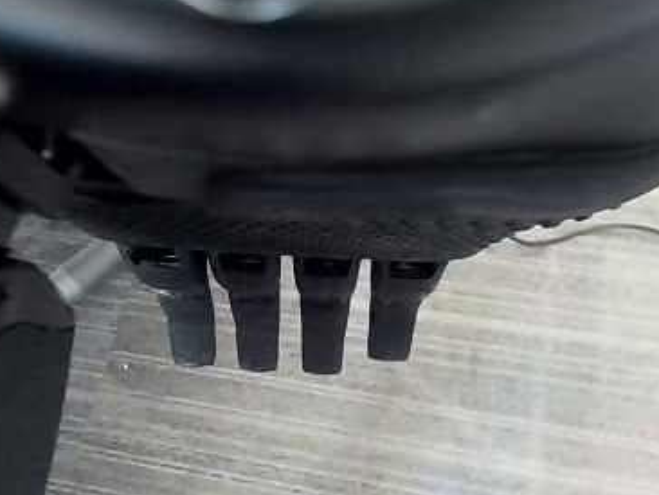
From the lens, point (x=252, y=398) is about 62.8 centimeters away.
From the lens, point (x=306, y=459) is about 59.2 centimeters away.
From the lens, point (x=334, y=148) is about 6.5 centimeters away.
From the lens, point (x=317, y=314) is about 15.7 centimeters away.
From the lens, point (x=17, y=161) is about 6.1 centimeters away.
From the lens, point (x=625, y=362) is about 58.7 centimeters away.
